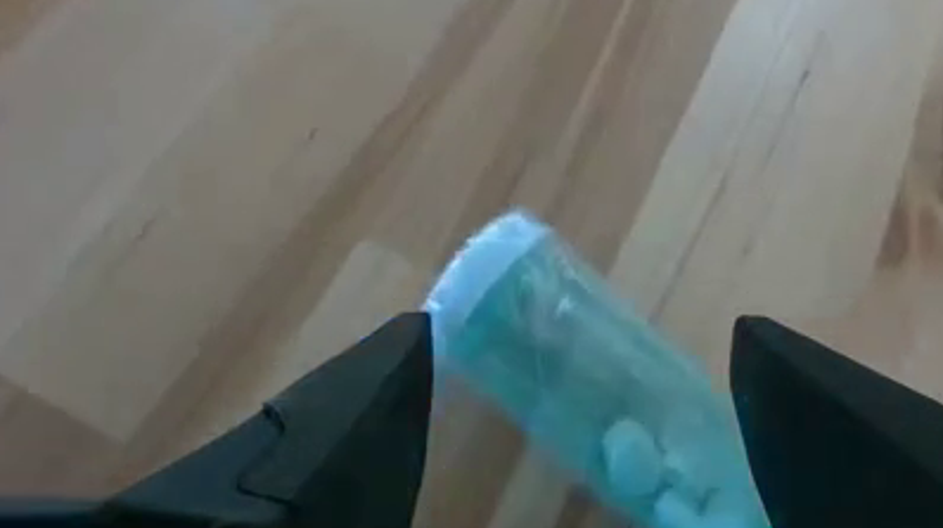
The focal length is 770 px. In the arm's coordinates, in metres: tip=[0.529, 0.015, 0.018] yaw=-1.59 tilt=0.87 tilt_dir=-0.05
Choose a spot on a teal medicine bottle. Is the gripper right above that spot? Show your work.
Teal medicine bottle: pixel (598, 408)
Going straight down, the gripper lands at: (592, 369)
Error right in the picture ~ 0.001 m
Error up in the picture ~ -0.004 m
Picture right, in the arm's axes = (cos(yaw), sin(yaw)) = (cos(-1.59), sin(-1.59)) = (-0.019, -1.000)
Picture up, in the arm's axes = (-sin(yaw), cos(yaw)) = (1.000, -0.019)
Move = error right * picture right + error up * picture up = 0.001 * (-0.019, -1.000) + (-0.004) * (1.000, -0.019) = (-0.004, -0.001) m
Target = tip + move = (0.529, 0.015) + (-0.004, -0.001) = (0.525, 0.014) m
Length of the move = sqrt((-0.004)**2 + (-0.001)**2) = 0.004 m
Lined up (within 0.02 m)? 0.004 < 0.02, so yes
